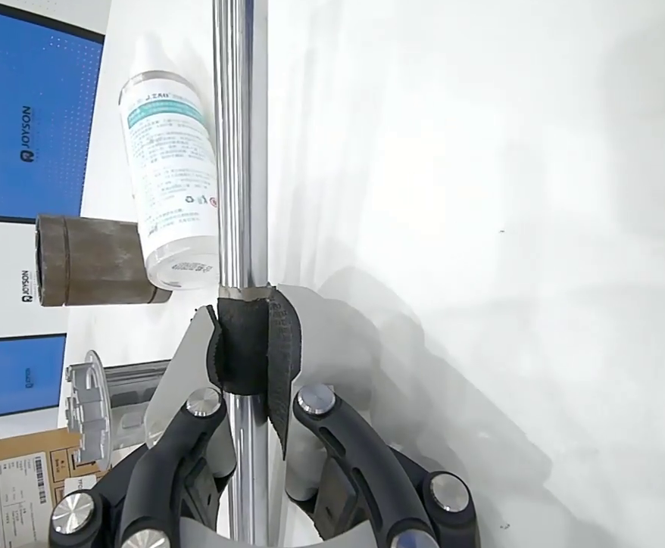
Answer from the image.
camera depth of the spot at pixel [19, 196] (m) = 2.53
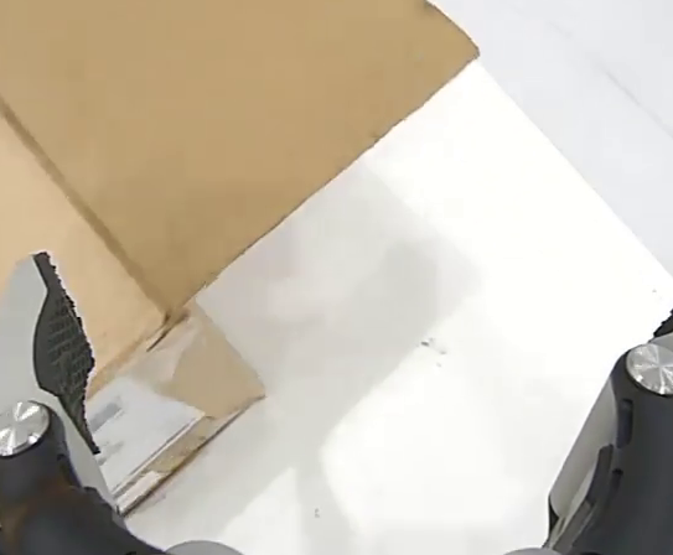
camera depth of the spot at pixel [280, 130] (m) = 0.18
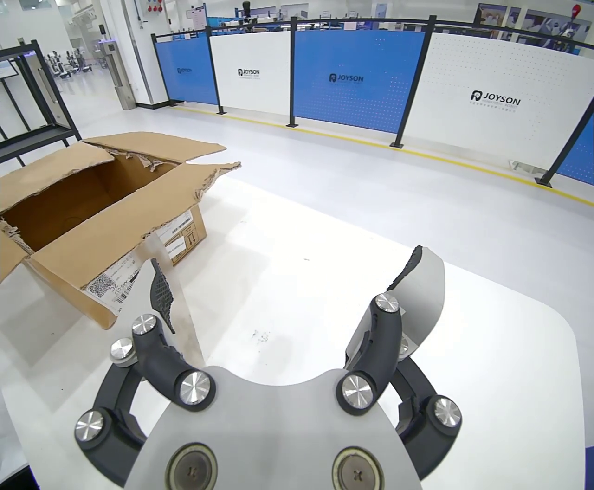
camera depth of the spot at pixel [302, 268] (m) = 0.41
